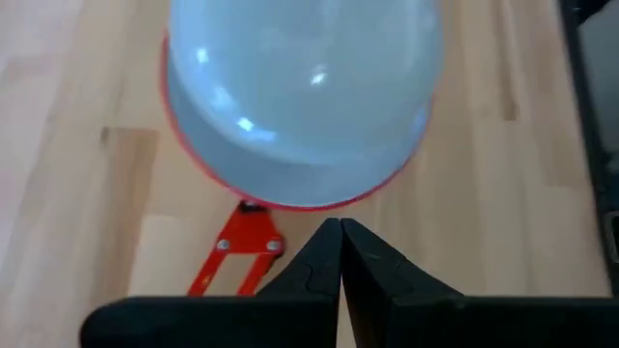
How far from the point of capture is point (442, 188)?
0.896ft

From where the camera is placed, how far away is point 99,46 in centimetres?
28.2

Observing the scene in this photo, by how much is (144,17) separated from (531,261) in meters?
0.41

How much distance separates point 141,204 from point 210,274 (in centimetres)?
7.9

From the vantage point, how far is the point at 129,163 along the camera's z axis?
0.26 meters

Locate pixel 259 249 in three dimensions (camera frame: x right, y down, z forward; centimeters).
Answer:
(-4.0, 5.6, 24.0)

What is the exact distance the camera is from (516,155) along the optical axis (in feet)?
0.94

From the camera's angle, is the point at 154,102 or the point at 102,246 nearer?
the point at 102,246

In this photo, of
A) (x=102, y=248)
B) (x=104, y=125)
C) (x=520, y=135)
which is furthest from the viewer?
(x=520, y=135)

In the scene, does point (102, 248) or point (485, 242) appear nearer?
point (102, 248)

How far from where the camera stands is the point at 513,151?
0.947 feet

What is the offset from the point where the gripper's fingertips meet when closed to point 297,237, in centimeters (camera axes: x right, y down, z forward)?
(-2.2, 2.9, 14.3)

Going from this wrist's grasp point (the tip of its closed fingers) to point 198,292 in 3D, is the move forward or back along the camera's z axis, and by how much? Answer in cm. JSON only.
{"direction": "forward", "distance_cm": 12.4}

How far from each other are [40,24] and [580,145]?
20.30 inches

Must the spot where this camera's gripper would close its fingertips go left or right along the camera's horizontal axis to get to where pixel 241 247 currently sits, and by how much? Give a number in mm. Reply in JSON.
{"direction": "left", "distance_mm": 64}

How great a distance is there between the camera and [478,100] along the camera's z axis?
11.82 inches

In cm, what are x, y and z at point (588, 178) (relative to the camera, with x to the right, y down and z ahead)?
(25.6, 0.1, 28.7)

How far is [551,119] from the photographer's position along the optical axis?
30.1 cm

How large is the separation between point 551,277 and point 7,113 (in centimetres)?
47.6

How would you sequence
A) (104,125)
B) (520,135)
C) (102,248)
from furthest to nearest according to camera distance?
(520,135), (104,125), (102,248)

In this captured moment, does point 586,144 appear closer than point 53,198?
No

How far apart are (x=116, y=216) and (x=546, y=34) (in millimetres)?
450

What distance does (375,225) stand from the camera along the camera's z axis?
26.0cm

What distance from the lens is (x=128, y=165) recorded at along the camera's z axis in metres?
0.26

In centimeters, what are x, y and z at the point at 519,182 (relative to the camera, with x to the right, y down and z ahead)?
(18.8, 0.5, 28.1)

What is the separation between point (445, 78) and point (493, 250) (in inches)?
6.49

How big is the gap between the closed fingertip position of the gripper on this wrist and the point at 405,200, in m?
0.17
